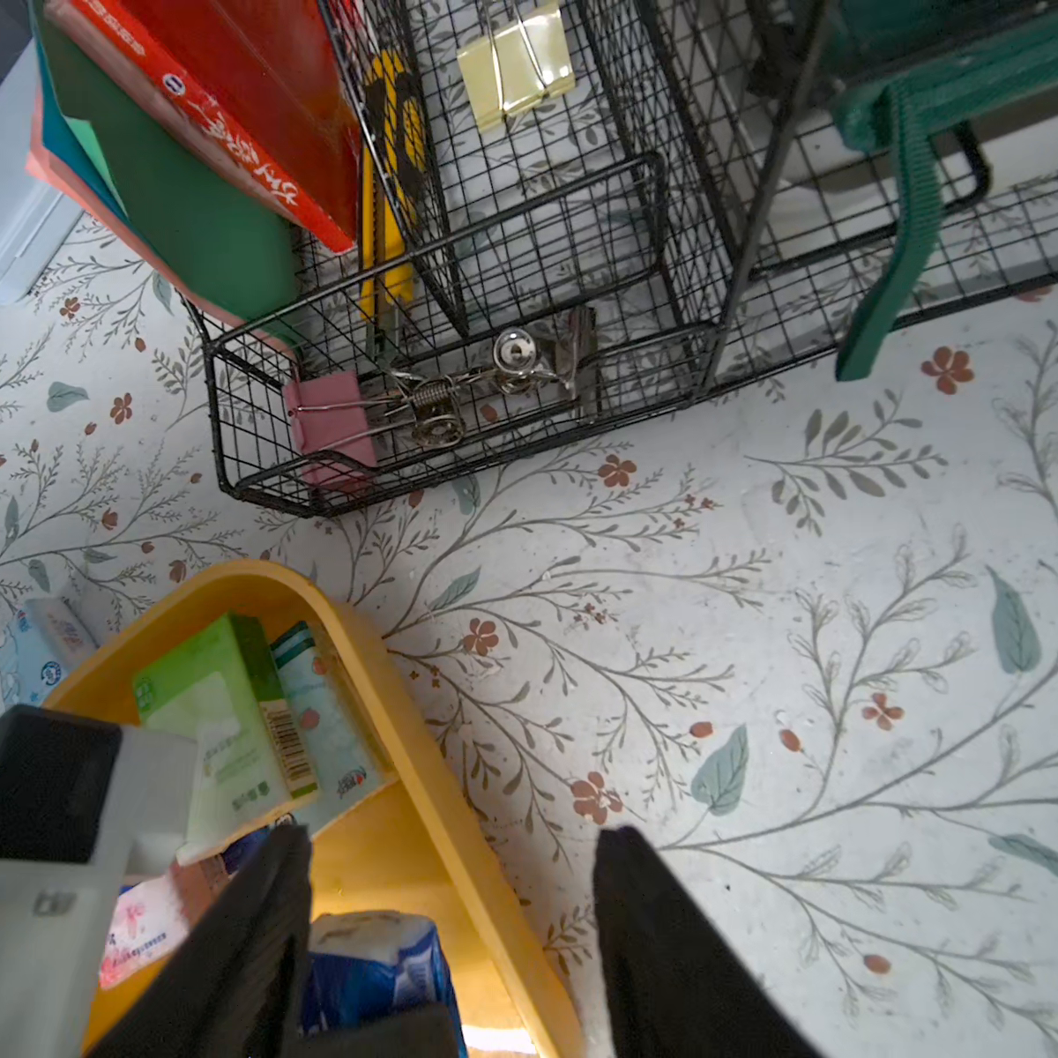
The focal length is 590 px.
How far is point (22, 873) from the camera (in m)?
0.128
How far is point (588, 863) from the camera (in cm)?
24.4
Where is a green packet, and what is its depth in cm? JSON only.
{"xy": [206, 696], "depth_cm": 23.5}
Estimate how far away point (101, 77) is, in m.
0.210
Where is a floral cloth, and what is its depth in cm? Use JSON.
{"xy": [905, 633], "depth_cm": 22.6}
